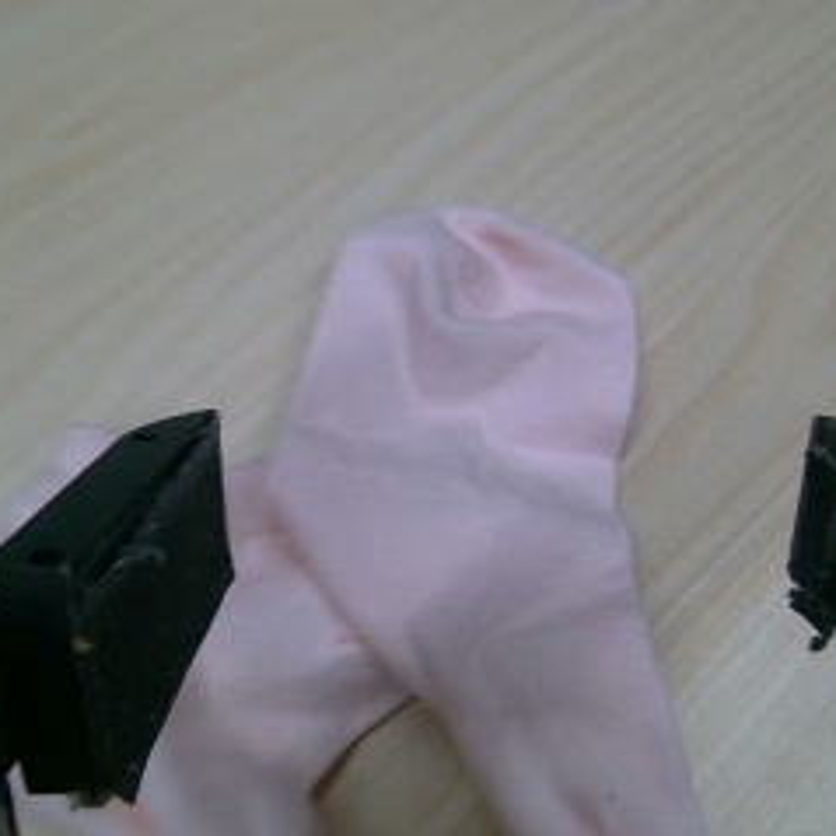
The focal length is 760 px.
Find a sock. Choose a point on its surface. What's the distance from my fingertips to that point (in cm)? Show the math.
Where the fingertips would meet: at (509, 470), depth: about 11.4 cm
Sock: at (445, 452), depth: about 19.1 cm
Forward = object depth - fingertip depth = 19.1 - 11.4 = 7.7 cm
Right of the fingertips: about -0.9 cm
Down from the fingertips: about 0.1 cm
Total distance = sqrt(forward^2 + right^2 + down^2) = sqrt(7.7^2 + (-0.9)^2 + 0.1^2) = 7.8 cm
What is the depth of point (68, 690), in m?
0.067
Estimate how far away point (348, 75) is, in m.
0.246
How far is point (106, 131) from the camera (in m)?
0.233
